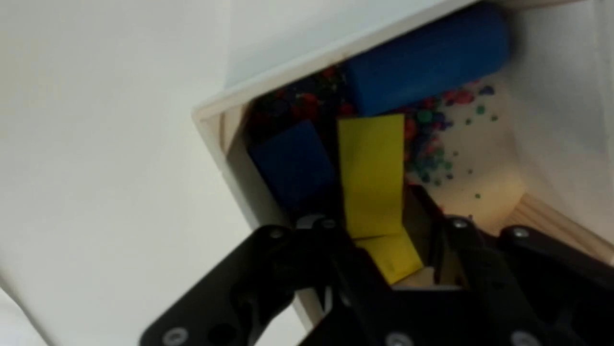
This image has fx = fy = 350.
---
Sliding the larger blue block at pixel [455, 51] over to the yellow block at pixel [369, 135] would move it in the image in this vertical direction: down.
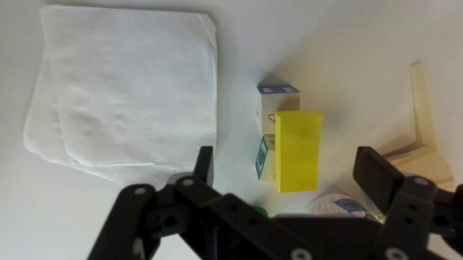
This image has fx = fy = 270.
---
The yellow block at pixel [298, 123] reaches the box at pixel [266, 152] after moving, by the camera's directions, 0.7 inches left, 0.9 inches down and 1.3 inches forward.
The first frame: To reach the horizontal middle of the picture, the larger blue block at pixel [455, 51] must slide left.
